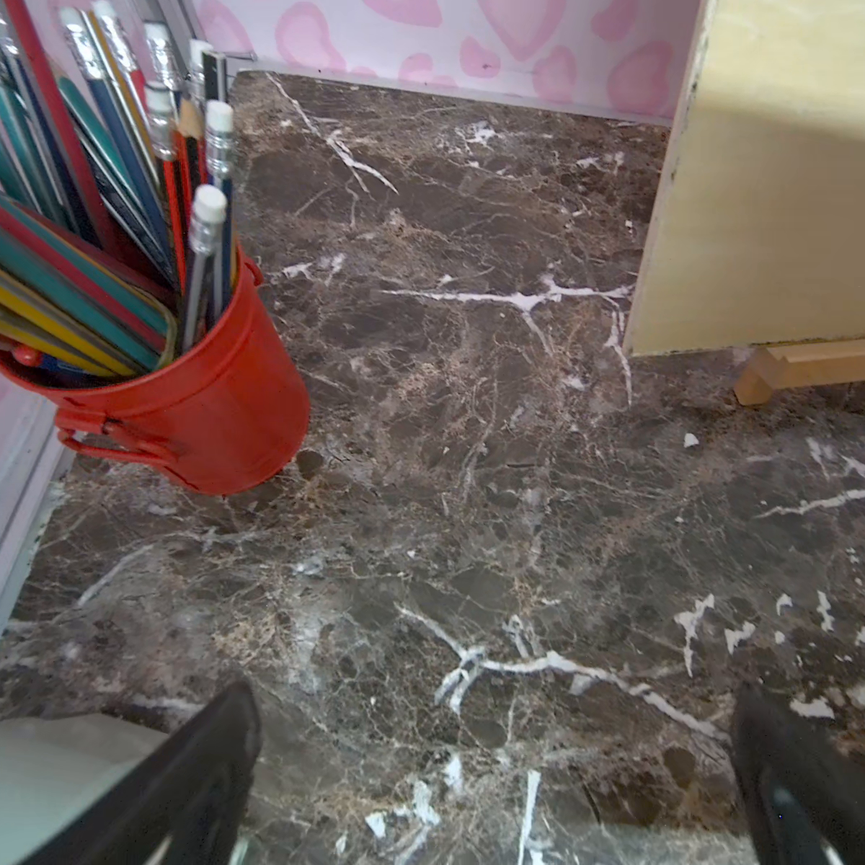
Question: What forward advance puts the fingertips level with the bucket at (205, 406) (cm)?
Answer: 12.6

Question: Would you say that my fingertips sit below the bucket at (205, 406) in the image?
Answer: yes

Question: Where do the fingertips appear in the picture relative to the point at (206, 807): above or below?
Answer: above

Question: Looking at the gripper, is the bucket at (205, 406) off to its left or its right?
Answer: left

